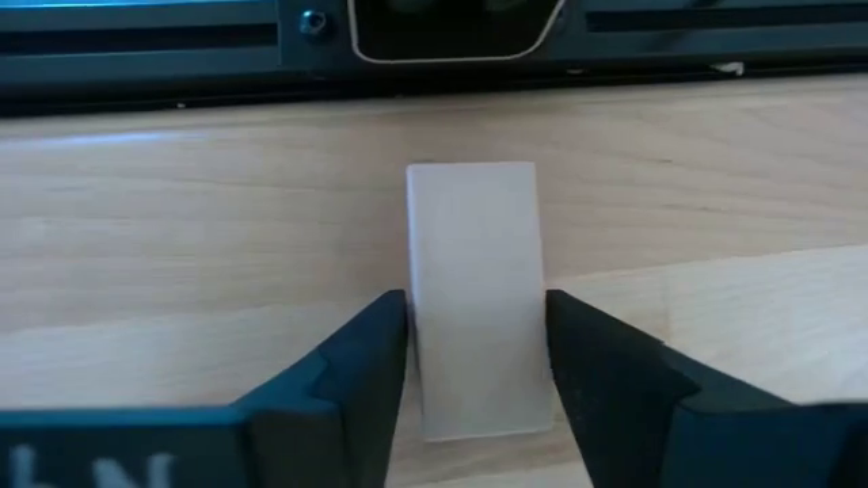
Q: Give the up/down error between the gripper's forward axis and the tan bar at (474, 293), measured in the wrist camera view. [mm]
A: From the hand camera's perspective, the tan bar at (474, 293) is offset from the gripper centerline by 13 mm up.
